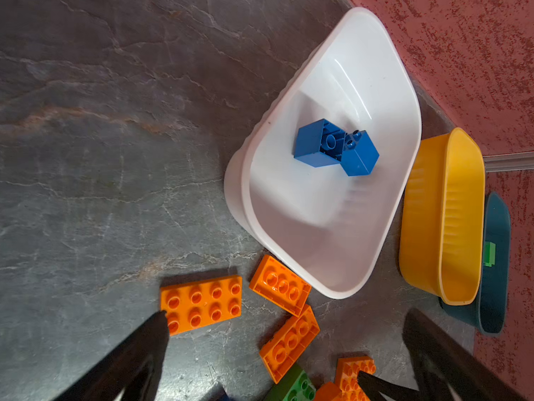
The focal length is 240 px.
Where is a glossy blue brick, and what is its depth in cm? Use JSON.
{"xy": [358, 159], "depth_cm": 27.5}
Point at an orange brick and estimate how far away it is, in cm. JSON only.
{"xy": [198, 304], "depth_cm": 18.5}
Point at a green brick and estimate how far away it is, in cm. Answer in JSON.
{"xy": [292, 387], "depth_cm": 22.7}
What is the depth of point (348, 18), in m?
0.217
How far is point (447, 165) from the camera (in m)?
0.334
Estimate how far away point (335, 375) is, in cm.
28.8
